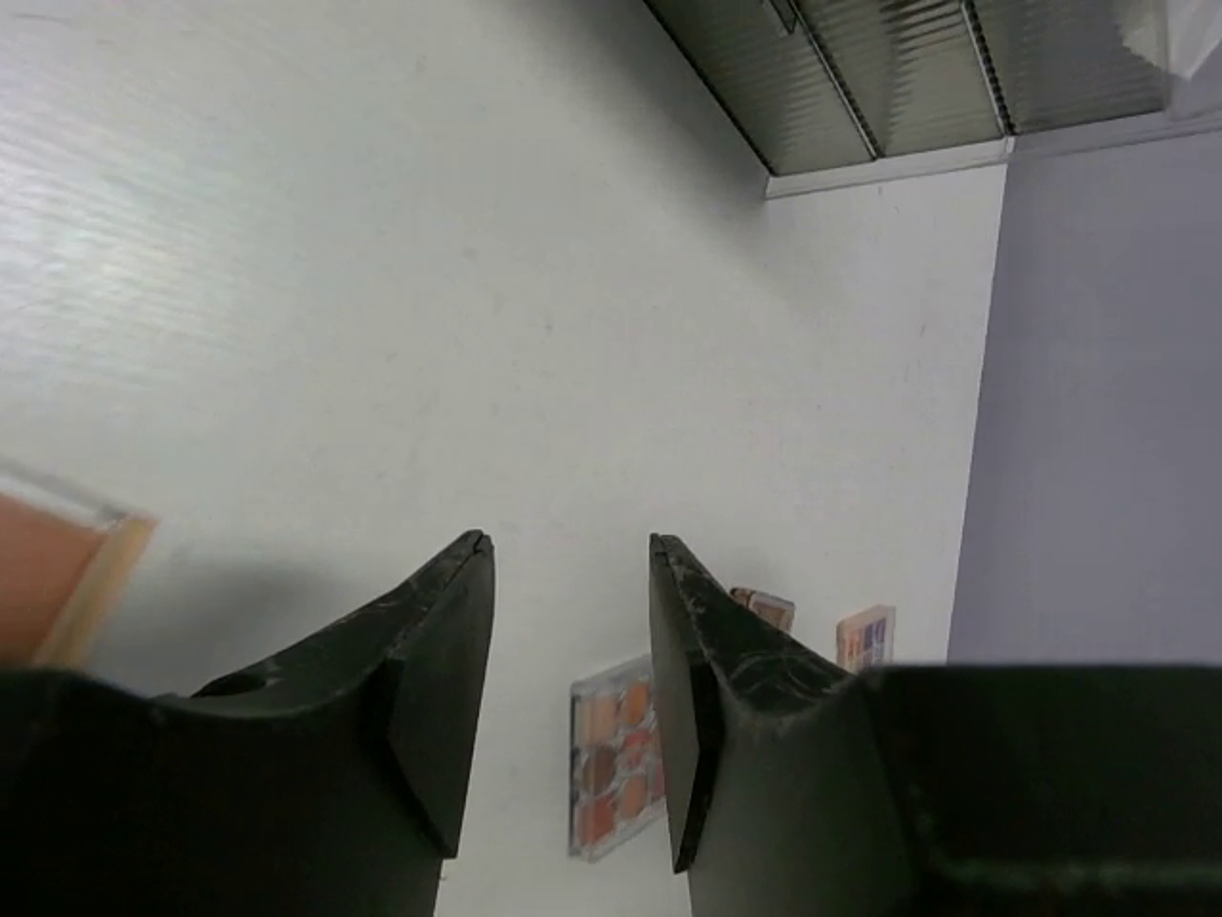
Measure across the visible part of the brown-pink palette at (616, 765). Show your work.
True size ≈ 7.9 cm
Edge pixels: (616, 665), (616, 847)
Size in the image = 847 − 665 = 182 px
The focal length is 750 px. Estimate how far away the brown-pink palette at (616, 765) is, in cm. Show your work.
Distance = focal length × true size ÷ size in the image = 750 × 7.9 ÷ 182 = 32.6 cm
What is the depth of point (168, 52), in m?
0.167
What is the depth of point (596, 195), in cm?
27.6
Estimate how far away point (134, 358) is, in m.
0.167
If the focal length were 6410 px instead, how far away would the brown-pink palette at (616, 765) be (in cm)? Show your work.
Distance = focal length × true size ÷ size in the image = 6410 × 7.9 ÷ 182 = 278.2 cm
